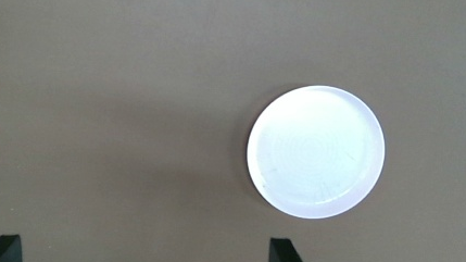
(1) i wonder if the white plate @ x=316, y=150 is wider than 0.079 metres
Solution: yes
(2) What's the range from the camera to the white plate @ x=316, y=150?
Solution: about 0.587 metres
